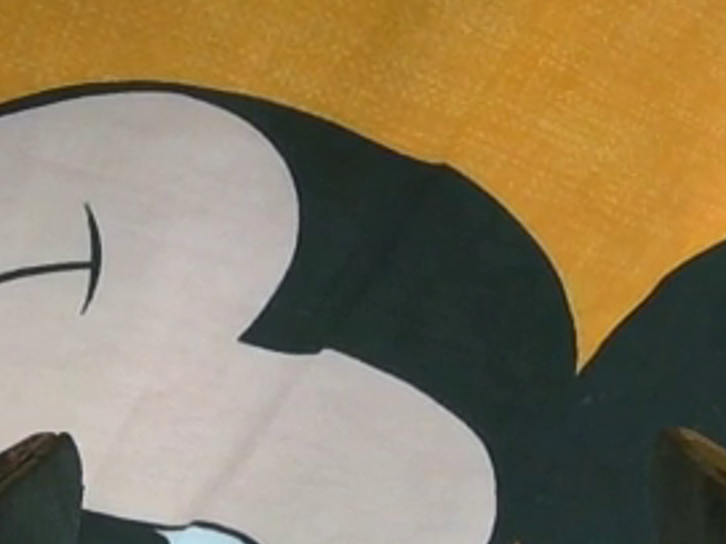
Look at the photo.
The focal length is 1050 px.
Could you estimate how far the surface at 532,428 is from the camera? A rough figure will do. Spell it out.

Twenty-nine centimetres

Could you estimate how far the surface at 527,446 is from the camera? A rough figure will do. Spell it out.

Twenty-nine centimetres

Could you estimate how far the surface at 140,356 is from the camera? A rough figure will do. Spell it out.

Twenty-two centimetres

